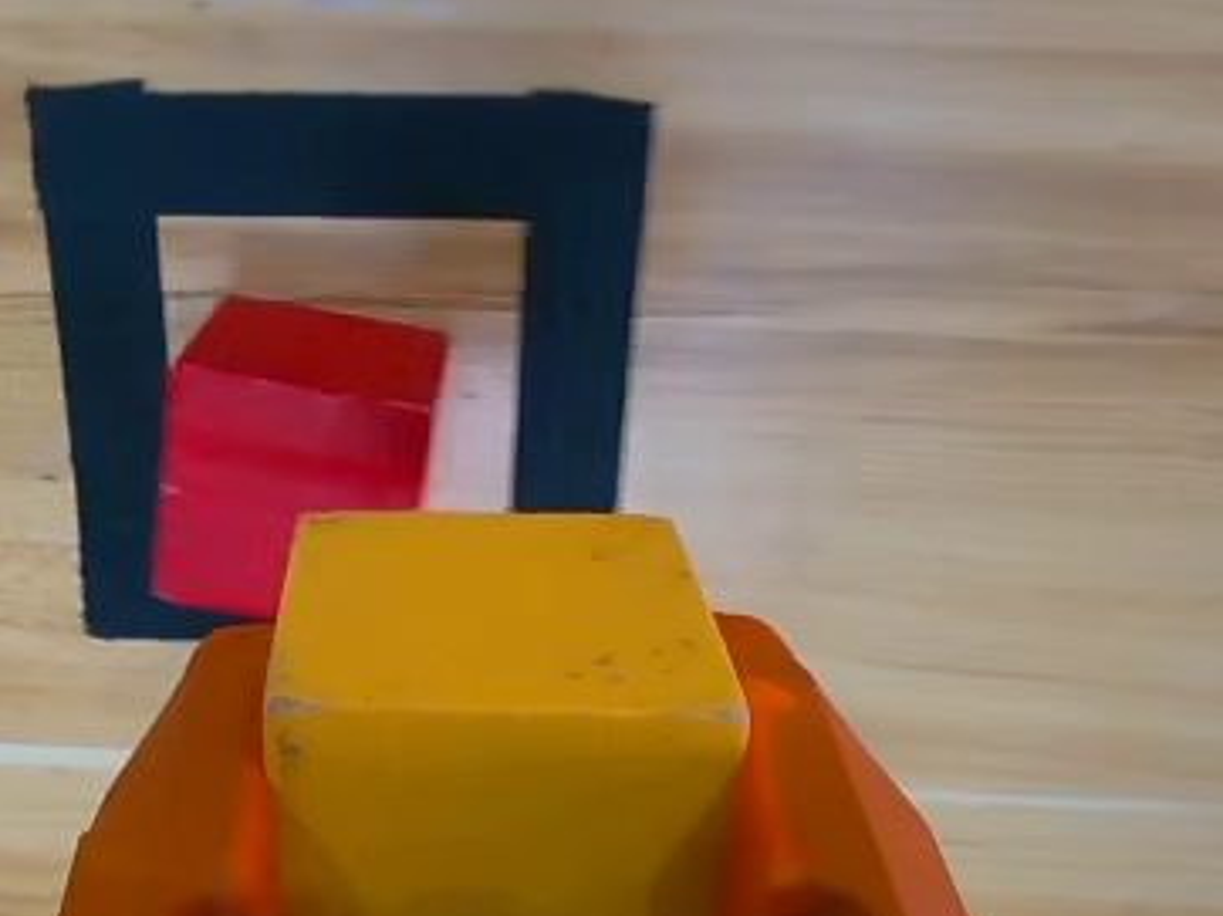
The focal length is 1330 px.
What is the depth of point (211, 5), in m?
0.21
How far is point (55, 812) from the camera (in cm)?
28.5
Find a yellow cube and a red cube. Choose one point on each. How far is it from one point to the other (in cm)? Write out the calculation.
Yellow cube: pixel (501, 694), depth ≈ 11.5 cm
Red cube: pixel (298, 407), depth ≈ 19.5 cm
Offset in the image plane ≈ 4.4 cm
Depth offset = 19.5 - 11.5 = 8.0 cm
Straight-line distance = sqrt(offset in the image plane^2 + depth offset^2) = sqrt(4.4^2 + 8.0^2) = 9.1 cm
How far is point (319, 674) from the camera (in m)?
0.12
